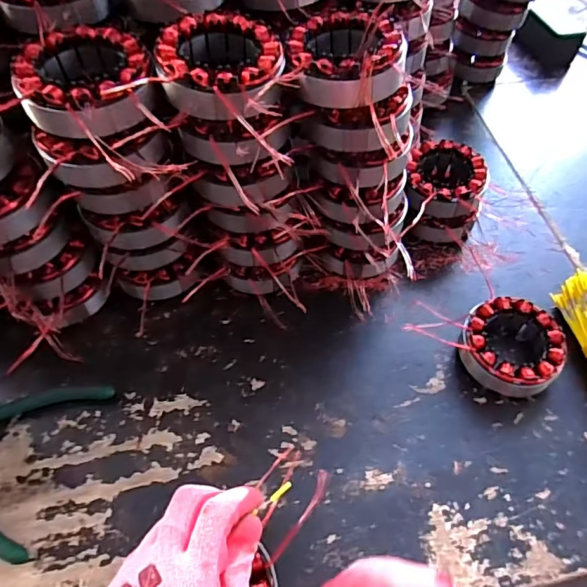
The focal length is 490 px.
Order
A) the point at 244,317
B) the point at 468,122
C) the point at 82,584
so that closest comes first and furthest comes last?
the point at 82,584, the point at 244,317, the point at 468,122

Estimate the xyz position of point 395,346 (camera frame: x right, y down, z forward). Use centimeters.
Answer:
(9.7, 5.0, 46.2)

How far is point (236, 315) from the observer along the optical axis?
1.582ft

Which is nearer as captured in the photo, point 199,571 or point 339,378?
point 199,571

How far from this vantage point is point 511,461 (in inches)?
15.63

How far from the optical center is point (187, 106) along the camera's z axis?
33.0cm

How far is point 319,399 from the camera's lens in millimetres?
432

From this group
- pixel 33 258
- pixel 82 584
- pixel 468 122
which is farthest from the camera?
pixel 468 122

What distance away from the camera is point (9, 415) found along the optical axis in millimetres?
425

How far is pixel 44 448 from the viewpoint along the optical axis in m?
0.41

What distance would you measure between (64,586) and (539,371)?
1.292ft

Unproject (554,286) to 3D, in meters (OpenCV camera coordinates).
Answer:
(0.265, -0.007, 0.481)

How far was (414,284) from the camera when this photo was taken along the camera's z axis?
19.96 inches

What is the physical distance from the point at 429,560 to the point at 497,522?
6.2cm

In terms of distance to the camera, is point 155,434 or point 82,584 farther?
point 155,434

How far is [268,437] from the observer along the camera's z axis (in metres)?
0.41

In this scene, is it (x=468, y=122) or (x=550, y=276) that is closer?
(x=550, y=276)

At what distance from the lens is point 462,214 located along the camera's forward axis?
18.99 inches

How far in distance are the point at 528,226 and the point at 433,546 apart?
357 millimetres

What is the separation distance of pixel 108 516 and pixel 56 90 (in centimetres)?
30.0

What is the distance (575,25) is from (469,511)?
2.696 ft

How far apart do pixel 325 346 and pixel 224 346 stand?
0.311 feet

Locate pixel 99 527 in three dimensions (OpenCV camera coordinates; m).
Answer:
(-0.141, 0.172, 0.373)
